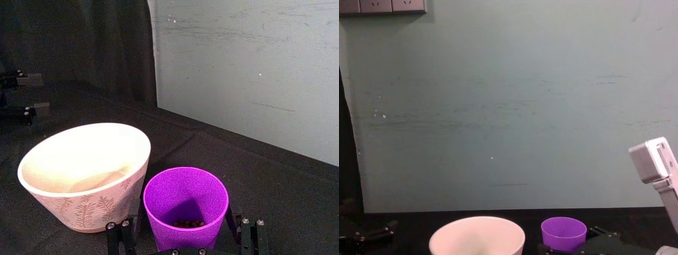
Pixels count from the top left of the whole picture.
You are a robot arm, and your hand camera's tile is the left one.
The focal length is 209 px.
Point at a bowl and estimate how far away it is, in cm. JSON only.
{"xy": [85, 212], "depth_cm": 18.6}
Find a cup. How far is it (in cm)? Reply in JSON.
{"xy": [185, 205], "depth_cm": 16.9}
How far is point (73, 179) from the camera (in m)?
0.272
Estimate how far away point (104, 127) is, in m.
0.280
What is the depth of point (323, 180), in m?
0.282
